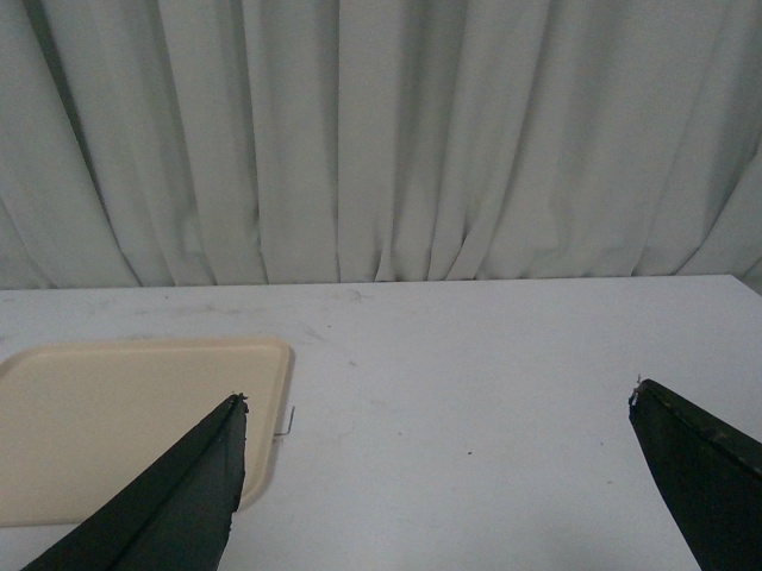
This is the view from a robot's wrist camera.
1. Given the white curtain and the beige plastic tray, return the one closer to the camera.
the beige plastic tray
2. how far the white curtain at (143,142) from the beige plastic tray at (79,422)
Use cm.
29.8 cm
